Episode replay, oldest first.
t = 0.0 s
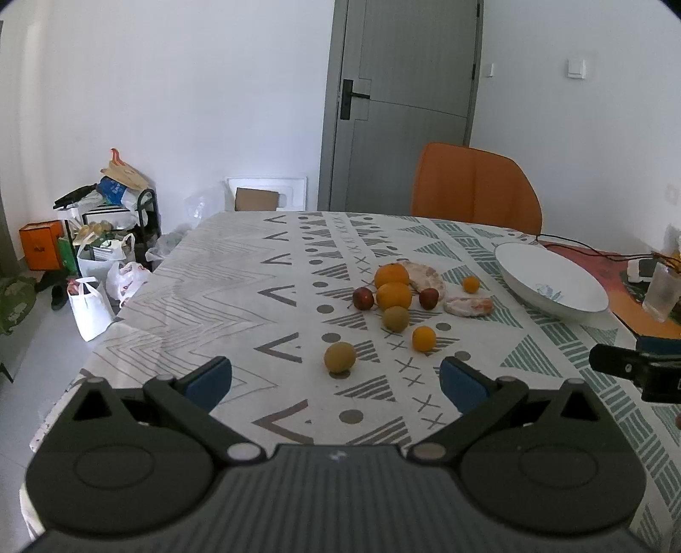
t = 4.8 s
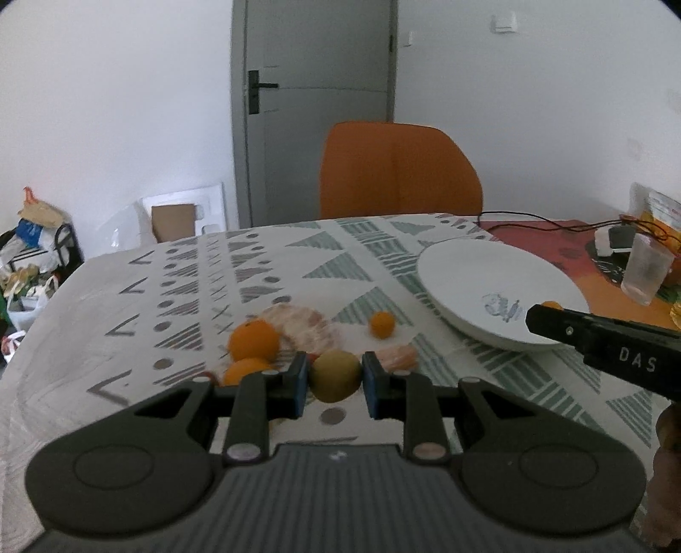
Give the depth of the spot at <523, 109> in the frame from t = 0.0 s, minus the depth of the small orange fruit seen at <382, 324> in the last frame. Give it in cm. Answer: 88.5 cm.
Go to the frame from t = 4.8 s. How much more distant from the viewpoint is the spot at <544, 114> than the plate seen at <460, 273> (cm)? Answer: 37.9 cm.
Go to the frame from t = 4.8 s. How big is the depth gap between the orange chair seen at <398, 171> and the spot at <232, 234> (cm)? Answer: 33.3 cm.
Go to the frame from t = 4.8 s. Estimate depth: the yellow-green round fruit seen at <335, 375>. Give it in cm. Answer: 13.3 cm.
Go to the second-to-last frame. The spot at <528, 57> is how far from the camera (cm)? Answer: 101.9 cm.
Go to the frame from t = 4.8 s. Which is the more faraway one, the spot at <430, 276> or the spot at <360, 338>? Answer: The spot at <430, 276>.
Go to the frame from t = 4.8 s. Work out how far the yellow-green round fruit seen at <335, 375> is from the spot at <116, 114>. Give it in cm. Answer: 176.8 cm.
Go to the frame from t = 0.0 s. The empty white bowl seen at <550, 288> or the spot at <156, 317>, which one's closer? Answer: The spot at <156, 317>.
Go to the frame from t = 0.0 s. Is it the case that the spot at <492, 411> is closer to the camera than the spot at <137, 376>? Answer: Yes.
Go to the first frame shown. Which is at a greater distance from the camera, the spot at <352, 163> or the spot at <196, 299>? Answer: The spot at <352, 163>.
